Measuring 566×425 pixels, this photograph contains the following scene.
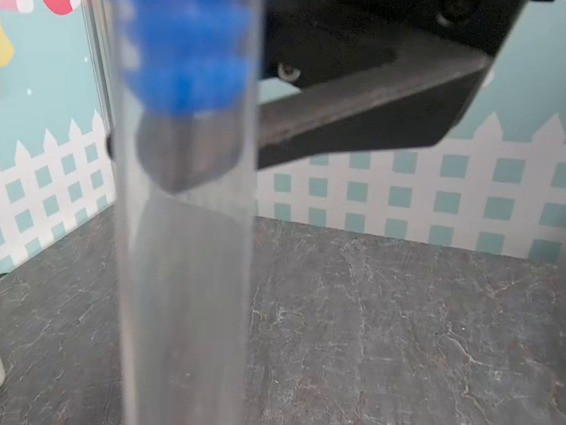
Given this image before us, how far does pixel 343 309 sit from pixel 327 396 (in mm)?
133

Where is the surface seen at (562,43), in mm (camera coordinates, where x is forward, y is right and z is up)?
(595, 293, 169)

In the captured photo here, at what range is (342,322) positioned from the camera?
519mm

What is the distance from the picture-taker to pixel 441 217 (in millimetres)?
708

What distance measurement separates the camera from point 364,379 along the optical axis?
44.4cm

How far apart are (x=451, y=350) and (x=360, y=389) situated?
4.37 inches

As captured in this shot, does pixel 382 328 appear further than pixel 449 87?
Yes

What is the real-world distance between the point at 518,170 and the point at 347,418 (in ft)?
1.329

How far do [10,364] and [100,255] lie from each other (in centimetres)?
23.6

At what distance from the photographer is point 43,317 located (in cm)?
50.5

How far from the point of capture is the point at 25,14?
0.639 metres

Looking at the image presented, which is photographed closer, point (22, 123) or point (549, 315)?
point (549, 315)

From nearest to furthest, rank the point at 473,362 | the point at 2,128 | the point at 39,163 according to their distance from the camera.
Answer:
the point at 473,362, the point at 2,128, the point at 39,163

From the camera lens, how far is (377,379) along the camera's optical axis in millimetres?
445

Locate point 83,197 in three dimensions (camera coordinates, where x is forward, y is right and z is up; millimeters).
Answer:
(793, -382, 30)

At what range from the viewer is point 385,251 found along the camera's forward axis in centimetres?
65.7

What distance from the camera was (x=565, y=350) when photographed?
1.618ft
